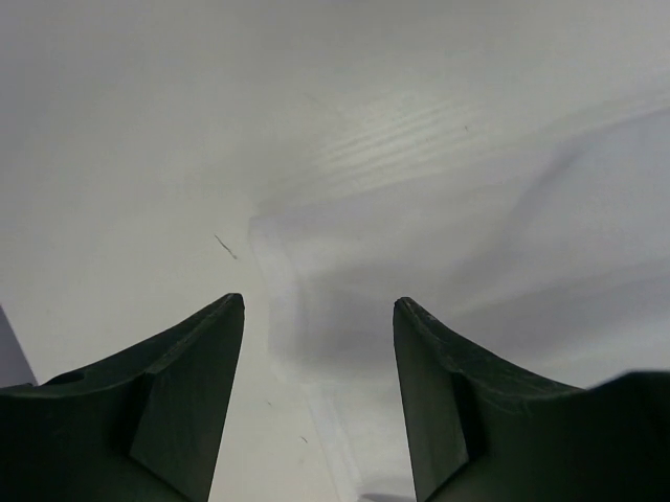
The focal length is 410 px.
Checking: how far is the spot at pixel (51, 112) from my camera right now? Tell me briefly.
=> The estimated depth of the spot at pixel (51, 112) from the camera is 23.3 cm.
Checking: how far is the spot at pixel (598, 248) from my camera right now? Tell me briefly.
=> The estimated depth of the spot at pixel (598, 248) from the camera is 16.3 cm.
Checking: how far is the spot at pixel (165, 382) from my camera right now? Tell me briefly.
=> The estimated depth of the spot at pixel (165, 382) from the camera is 8.2 cm.
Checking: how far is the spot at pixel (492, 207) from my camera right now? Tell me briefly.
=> The estimated depth of the spot at pixel (492, 207) from the camera is 17.2 cm.
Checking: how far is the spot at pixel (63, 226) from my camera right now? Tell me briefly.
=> The estimated depth of the spot at pixel (63, 226) from the camera is 25.0 cm.
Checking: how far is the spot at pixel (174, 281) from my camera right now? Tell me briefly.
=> The estimated depth of the spot at pixel (174, 281) from the camera is 23.3 cm.
